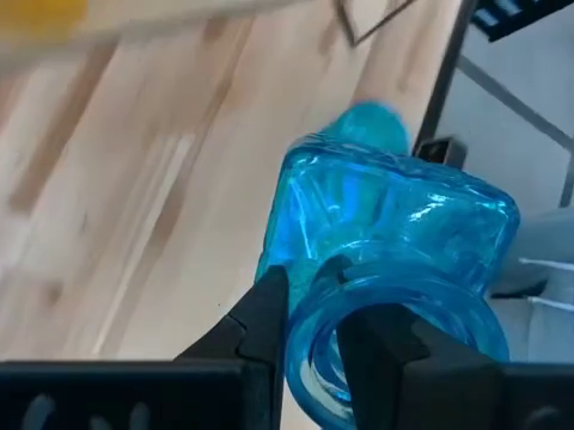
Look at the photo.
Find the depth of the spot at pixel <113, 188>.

The depth is 12.5 inches.

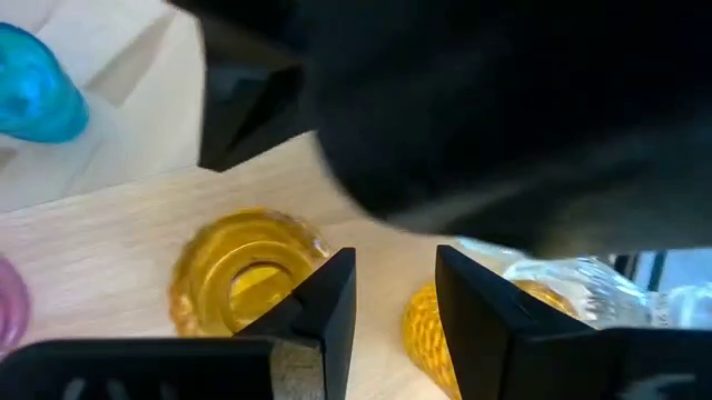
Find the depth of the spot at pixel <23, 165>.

The depth is 11.4 inches.

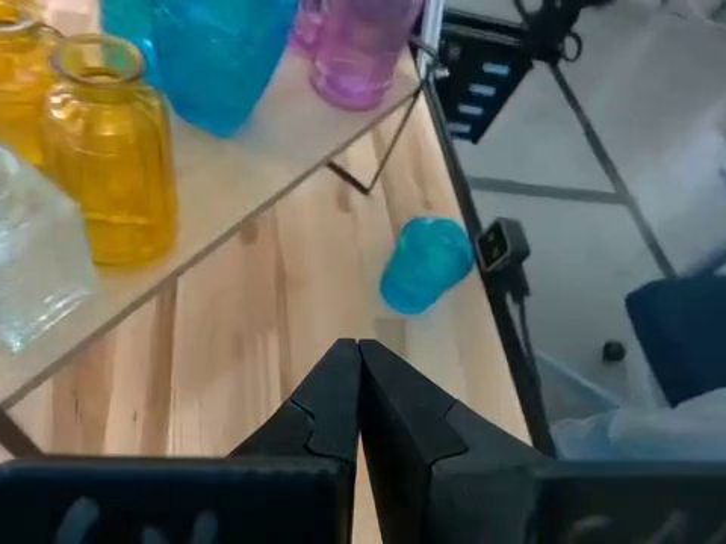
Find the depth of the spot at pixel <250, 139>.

The depth is 13.5 inches.

